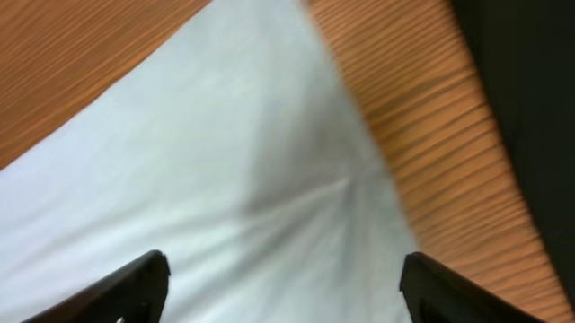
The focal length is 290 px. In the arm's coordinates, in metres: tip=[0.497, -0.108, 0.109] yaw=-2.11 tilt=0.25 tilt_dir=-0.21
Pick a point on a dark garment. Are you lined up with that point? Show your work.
Dark garment: pixel (517, 30)
Going straight down, the gripper lands at: (298, 178)
Gap right in the picture ≈ 0.130 m
Gap up in the picture ≈ 0.095 m
Picture right, in the arm's axes = (cos(yaw), sin(yaw)) = (cos(-2.11), sin(-2.11)) = (-0.513, -0.858)
Picture up, in the arm's axes = (-sin(yaw), cos(yaw)) = (0.858, -0.513)
Move = gap right * picture right + gap up * picture up = 0.130 * (-0.513, -0.858) + 0.095 * (0.858, -0.513) = (0.015, -0.160) m
Target = tip + move = (0.497, -0.108) + (0.015, -0.160) = (0.512, -0.268) m
Distance to move = sqrt(0.015^2 + (-0.160)^2) = 0.161 m
Lined up (within 0.02 m)? 0.161 >= 0.02, so no
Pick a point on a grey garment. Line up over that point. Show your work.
Grey garment: pixel (214, 166)
Going straight down, the gripper lands at: (298, 178)
Gap right in the picture ≈ -0.061 m
Gap up in the picture ≈ 0.007 m
Picture right, in the arm's axes = (cos(yaw), sin(yaw)) = (cos(-2.11), sin(-2.11)) = (-0.513, -0.858)
Picture up, in the arm's axes = (-sin(yaw), cos(yaw)) = (0.858, -0.513)
Move = gap right * picture right + gap up * picture up = -0.061 * (-0.513, -0.858) + 0.007 * (0.858, -0.513) = (0.037, 0.049) m
Target = tip + move = (0.497, -0.108) + (0.037, 0.049) = (0.534, -0.059) m
Distance to move = sqrt(0.037^2 + 0.049^2) = 0.061 m
Lined up already (within 0.02 m)? 0.061 >= 0.02, so no
